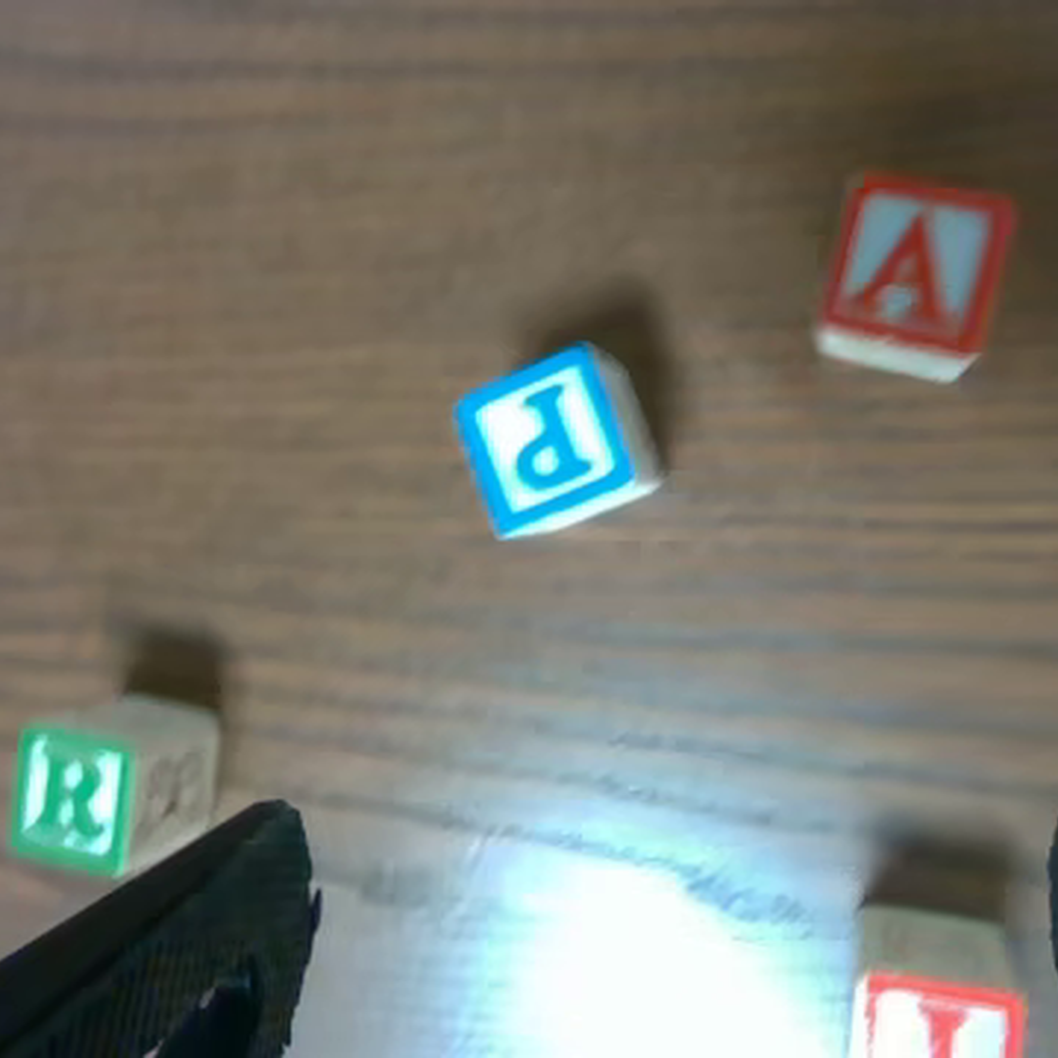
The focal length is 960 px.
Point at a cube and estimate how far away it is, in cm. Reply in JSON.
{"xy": [562, 456], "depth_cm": 18.7}
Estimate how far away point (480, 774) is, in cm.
22.5
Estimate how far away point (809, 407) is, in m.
0.209
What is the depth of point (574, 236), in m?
0.218
